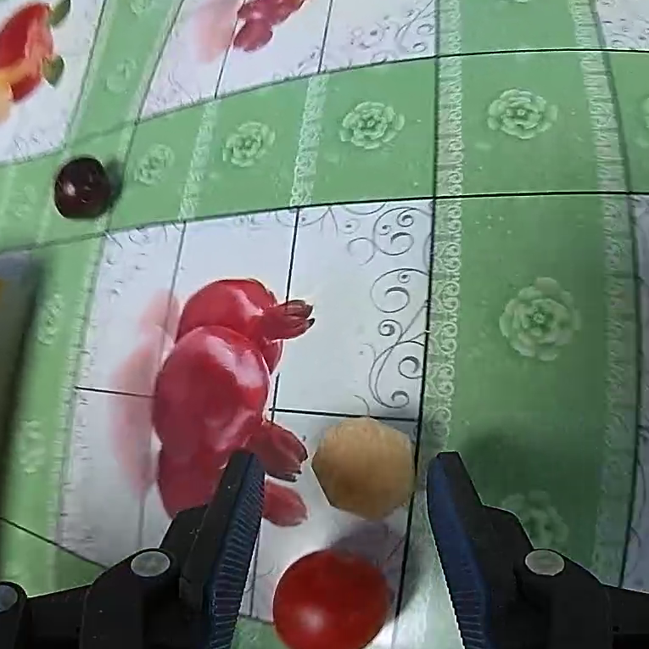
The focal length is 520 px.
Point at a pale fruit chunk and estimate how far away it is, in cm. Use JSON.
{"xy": [366, 460], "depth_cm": 13.0}
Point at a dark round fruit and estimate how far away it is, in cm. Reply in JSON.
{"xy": [82, 192], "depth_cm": 20.0}
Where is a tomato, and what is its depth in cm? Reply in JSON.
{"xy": [332, 601], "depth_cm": 11.6}
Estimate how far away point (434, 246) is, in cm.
15.4
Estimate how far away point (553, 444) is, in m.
0.13
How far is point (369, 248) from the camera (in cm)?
16.2
